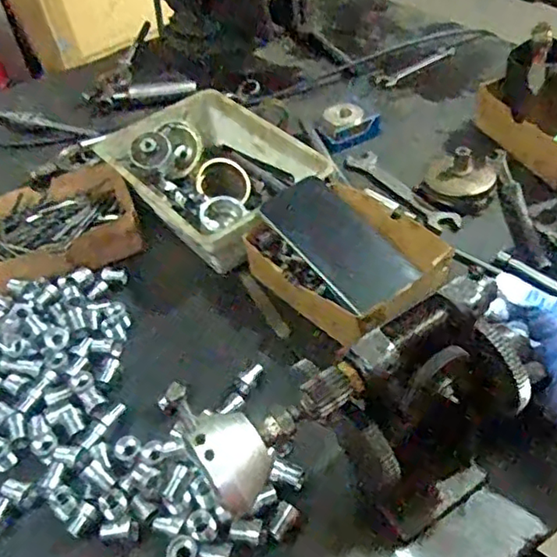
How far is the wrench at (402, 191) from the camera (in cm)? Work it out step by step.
Opposite edges: (351, 155), (456, 230)
Physical size across the line of sight: about 14.9 cm
Size in pixels = sqrt((456 - 351)^2 + (230 - 155)^2) = 129 px
Focal length: about 600 px
Depth = focal length * physical size / size in pixels = 600 * 14.9 / 129 = 69.3 cm
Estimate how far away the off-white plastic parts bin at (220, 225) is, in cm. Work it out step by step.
Opposite edges: (110, 133), (243, 263)
Physical size across the line of sight: about 21.3 cm
Size in pixels = sqrt((243 - 110)^2 + (263 - 133)^2) = 186 px
Depth = focal length * physical size / size in pixels = 600 * 21.3 / 186 = 68.7 cm
